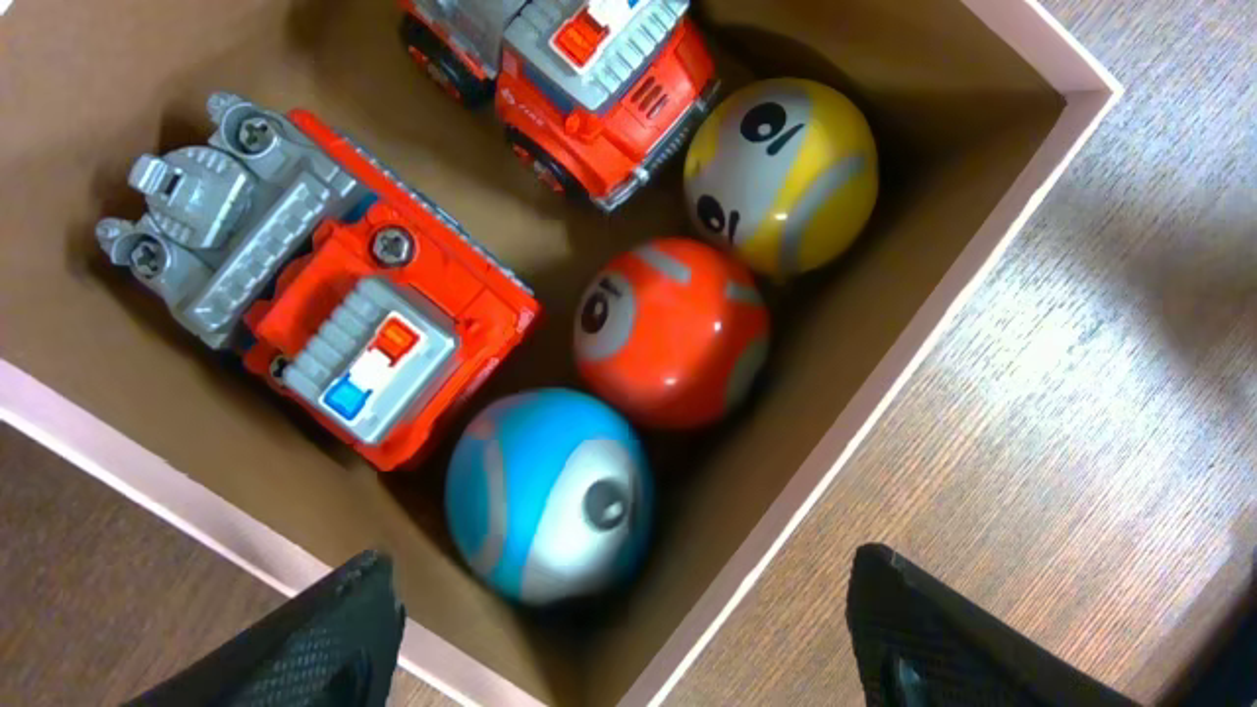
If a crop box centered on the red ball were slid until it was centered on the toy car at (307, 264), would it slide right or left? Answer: Left
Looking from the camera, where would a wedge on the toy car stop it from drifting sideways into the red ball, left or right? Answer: Right
